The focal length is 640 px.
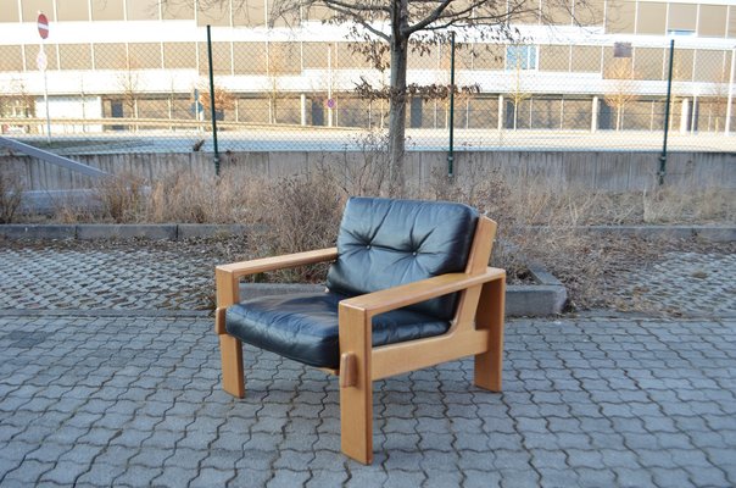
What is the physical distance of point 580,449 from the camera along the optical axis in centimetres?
306

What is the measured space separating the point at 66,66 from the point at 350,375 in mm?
43714

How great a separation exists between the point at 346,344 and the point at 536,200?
5458 millimetres

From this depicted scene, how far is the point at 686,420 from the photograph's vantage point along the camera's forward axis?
3361 mm

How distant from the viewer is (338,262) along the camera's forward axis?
4066 mm

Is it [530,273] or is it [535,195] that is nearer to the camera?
[530,273]

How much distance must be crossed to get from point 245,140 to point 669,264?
922cm

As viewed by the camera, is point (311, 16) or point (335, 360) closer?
point (335, 360)

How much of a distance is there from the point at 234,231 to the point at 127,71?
34.4 meters

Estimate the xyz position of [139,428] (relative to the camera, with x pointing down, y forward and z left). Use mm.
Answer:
(951, 3301, 1177)

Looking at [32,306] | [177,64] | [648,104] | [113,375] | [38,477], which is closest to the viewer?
[38,477]

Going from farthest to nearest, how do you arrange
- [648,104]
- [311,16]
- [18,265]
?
[648,104]
[311,16]
[18,265]

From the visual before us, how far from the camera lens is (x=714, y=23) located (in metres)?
43.1

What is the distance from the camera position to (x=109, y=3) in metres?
38.6

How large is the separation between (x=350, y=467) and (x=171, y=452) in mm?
872

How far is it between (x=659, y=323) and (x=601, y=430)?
2029 mm

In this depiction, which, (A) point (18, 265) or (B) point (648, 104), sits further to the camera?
(B) point (648, 104)

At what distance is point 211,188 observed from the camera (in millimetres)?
8844

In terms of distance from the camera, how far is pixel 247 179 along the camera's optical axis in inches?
364

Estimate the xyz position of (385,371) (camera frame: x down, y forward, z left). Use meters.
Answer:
(0.61, 3.05, -0.08)

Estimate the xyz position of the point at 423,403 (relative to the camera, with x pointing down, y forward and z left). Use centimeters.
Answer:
(90, 362, -31)

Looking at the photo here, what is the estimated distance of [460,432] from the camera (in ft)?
10.7

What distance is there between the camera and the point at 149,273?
654cm
